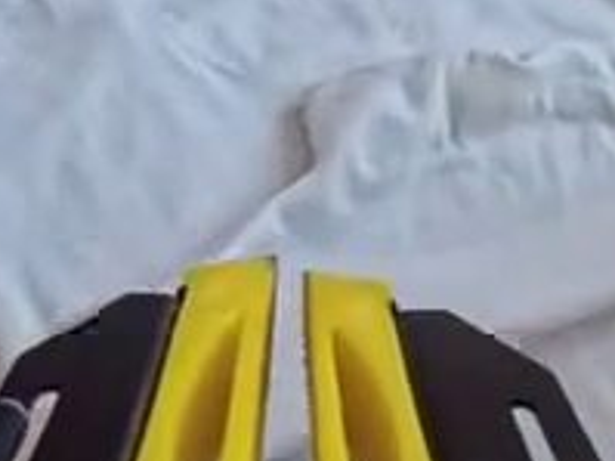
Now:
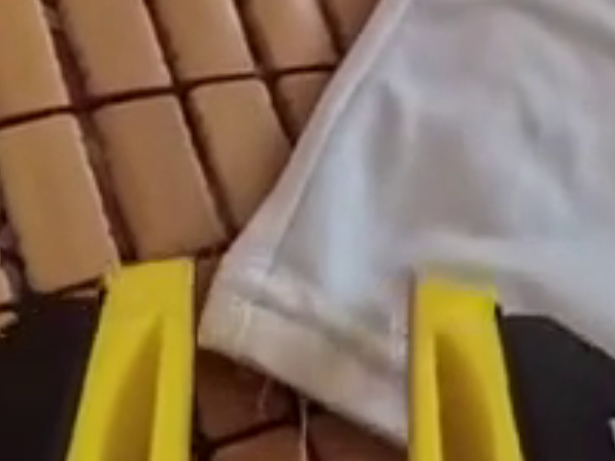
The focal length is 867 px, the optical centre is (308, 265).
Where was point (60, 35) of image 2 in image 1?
hidden
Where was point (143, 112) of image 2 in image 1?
hidden
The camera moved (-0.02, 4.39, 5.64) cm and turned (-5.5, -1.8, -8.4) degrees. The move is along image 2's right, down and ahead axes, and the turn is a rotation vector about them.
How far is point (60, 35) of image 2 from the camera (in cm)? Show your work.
In image 1: hidden, so can't triangulate
Depth by eye: about 18.1 cm
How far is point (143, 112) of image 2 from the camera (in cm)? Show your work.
In image 1: hidden, so can't triangulate
Depth by eye: about 18.2 cm
